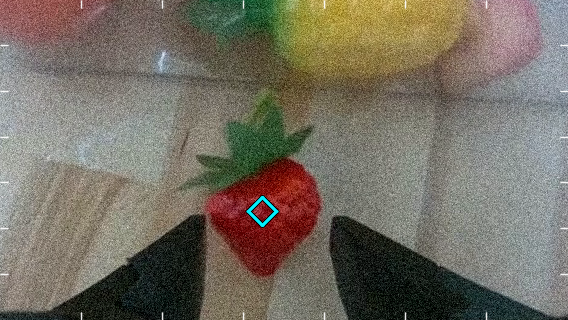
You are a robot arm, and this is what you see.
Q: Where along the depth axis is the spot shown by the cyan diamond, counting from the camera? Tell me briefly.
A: Its depth is about 10.2 cm.
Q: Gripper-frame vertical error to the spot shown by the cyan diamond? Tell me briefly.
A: Target offset 0.9 cm up.
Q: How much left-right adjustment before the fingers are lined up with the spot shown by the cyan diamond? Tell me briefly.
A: From here, 0.3 cm left.
